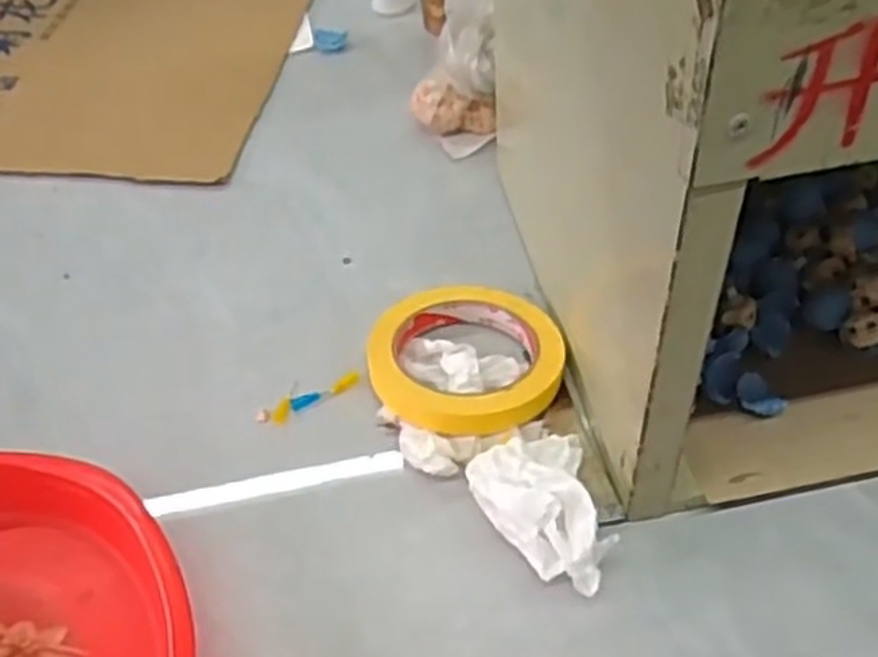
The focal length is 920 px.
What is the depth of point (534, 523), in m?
0.431
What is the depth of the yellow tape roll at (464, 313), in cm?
52.0
